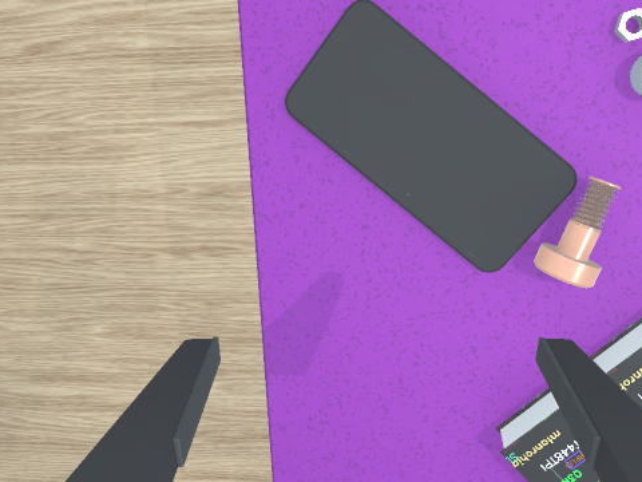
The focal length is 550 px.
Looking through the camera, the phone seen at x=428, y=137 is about 27.6 cm away.
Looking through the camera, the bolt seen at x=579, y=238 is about 25.6 cm away.
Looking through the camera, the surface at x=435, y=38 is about 27.4 cm away.
